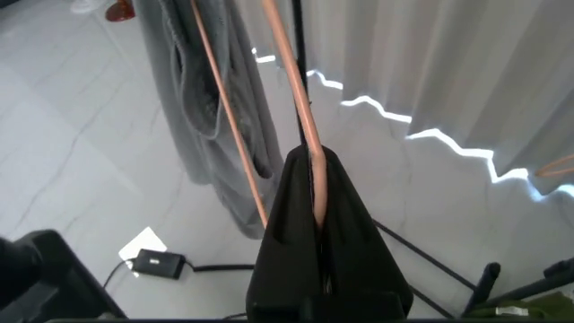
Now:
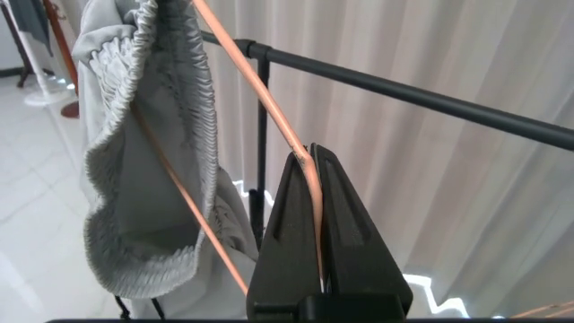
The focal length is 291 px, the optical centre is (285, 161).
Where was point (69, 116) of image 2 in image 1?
[114, 19]
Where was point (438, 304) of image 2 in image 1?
[498, 175]
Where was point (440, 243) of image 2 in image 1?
[511, 112]
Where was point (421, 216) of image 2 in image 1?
[491, 83]
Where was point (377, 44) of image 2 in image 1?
out of view
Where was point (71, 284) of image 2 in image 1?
[152, 170]
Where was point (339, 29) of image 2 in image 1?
out of view
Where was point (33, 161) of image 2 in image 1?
[96, 69]
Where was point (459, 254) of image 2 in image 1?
[533, 122]
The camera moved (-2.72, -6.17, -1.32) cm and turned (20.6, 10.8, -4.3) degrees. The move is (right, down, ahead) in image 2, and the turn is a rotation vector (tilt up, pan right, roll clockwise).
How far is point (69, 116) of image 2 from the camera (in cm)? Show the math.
Match in image 1: (114, 19)
Lens distortion: small
With the camera's turn undone = (114, 19) rotated by (-20.6, -10.8, 4.3) degrees = (64, 110)
Disparity in y = 110 - 116 = -6 px, too small to triangulate
Estimated depth ≈ 251.1 cm
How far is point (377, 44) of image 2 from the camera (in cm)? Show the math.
Match in image 1: out of view, so can't triangulate
Estimated depth ≈ 106.9 cm
